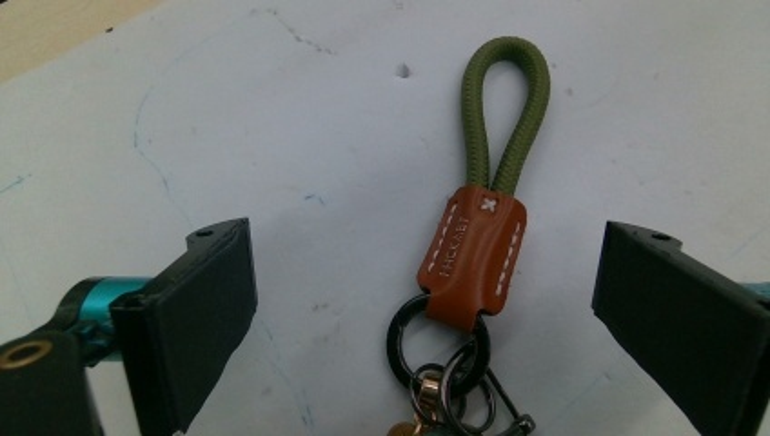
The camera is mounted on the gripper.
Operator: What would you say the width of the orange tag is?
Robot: Edge to edge, the orange tag spans 23 millimeters.
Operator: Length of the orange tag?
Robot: Taking its longest dimension, the orange tag measures about 39 millimeters.
